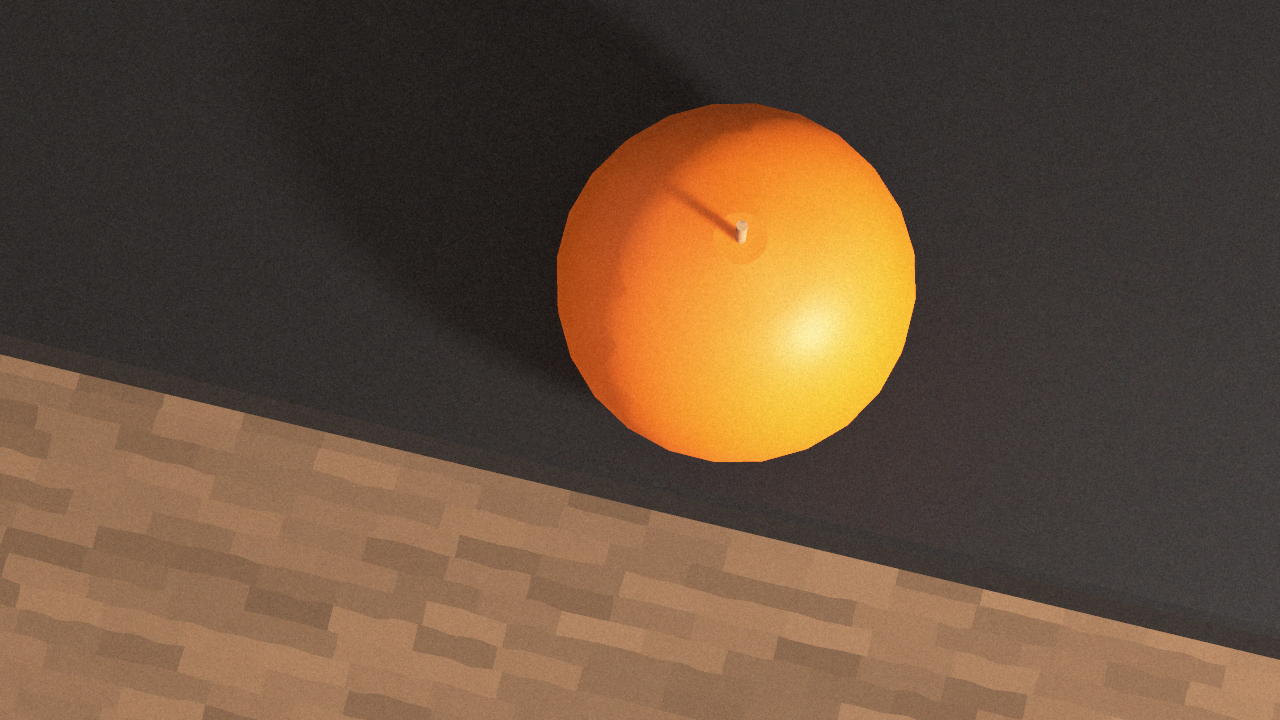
Question: Camera-to-pixel (722,125) range in inches?
Answer: About 29.6 in.

Question: What is the Euclidean distance between pixel (722,125) and pixel (458,555) in inches?
Answer: About 40.4 in.

Question: What is the Euclidean distance between pixel (696,351) and pixel (1031,91) in inches?
Answer: About 5.5 in.

Question: How far away does pixel (851,154) sit from the point where this was shot in inches?
Answer: About 29.9 in.

Question: Would you say pixel (696,351) sits under 57 in away from the camera?
Answer: Yes.

Question: Let me know how far beyond pixel (1031,91) pixel (458,555) sits along the viewing direction. (Unit: inches)
Answer: About 36.8 in.

Question: How far off is pixel (836,418) from whoever took this picture in inches?
Answer: About 29.8 in.

